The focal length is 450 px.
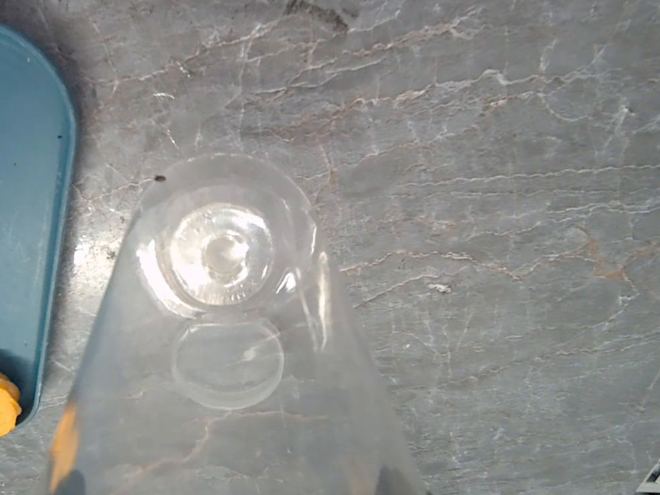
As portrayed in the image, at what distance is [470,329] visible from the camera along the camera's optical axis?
27.6cm

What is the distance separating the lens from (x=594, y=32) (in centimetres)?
21.2

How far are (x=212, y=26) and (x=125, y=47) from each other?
37 mm

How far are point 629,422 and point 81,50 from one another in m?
0.379

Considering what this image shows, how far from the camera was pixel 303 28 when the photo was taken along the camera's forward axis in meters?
0.184

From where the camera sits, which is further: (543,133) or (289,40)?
(543,133)

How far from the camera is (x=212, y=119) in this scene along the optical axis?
0.631 feet

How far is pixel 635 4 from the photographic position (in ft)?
0.690

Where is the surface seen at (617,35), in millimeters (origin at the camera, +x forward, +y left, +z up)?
(215, -113, 81)

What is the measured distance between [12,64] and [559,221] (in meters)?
0.263

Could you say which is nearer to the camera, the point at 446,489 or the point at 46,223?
the point at 46,223

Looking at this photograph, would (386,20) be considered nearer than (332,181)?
Yes

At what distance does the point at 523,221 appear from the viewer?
24.9 centimetres

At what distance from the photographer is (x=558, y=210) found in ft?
0.821

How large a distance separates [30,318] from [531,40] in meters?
0.269

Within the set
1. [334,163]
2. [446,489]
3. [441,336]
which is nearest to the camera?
[334,163]

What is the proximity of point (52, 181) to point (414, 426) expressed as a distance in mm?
256

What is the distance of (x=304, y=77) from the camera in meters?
0.193

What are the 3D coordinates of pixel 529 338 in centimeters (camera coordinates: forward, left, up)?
(28.7, -10.8, -4.9)

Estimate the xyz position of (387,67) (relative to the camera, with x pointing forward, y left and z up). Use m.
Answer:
(0.200, -0.022, 0.071)

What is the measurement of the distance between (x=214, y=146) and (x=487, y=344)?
18.9 cm

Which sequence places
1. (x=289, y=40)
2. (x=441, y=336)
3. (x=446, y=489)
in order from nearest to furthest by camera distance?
(x=289, y=40) → (x=441, y=336) → (x=446, y=489)

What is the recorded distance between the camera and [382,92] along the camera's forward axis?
0.204m
